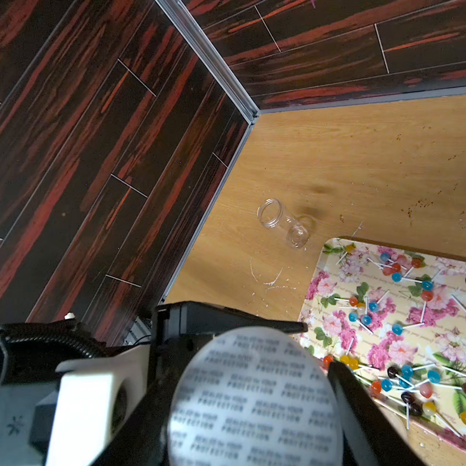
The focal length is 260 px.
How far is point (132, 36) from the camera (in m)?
0.627
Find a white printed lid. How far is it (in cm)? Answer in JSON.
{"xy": [256, 399], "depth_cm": 7.3}
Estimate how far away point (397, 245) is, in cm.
44.5
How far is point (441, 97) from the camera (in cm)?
50.5
